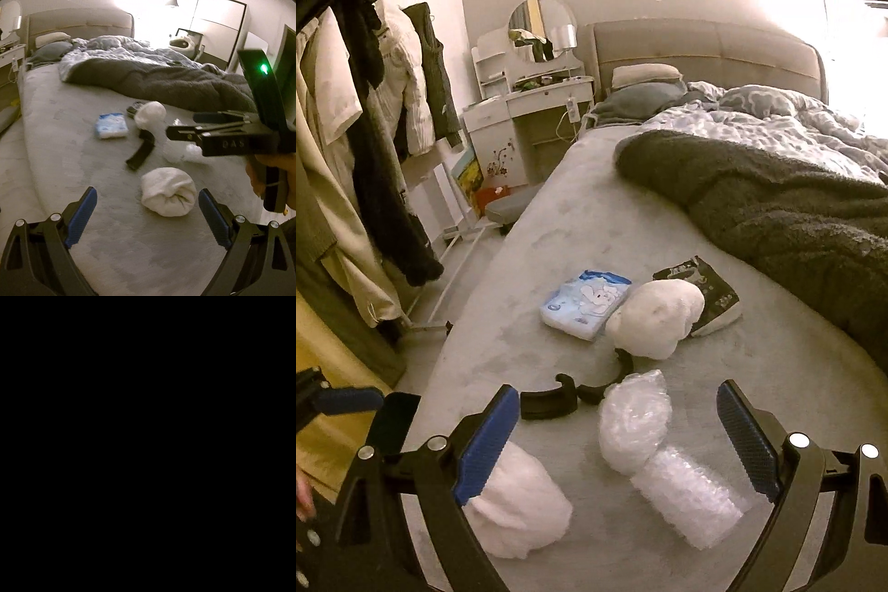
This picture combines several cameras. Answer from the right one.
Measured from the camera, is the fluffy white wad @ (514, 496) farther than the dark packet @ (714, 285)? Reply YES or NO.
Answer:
NO.
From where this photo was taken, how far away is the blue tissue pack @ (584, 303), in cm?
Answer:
The camera is 23.9 centimeters from the blue tissue pack @ (584, 303).
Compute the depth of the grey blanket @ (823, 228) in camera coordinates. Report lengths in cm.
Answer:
I'd say 18.5 centimeters.
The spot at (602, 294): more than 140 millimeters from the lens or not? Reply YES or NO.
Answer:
YES.
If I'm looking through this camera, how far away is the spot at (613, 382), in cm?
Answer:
Roughly 19.3 centimeters.
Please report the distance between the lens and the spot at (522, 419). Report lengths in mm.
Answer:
186 millimeters or so.
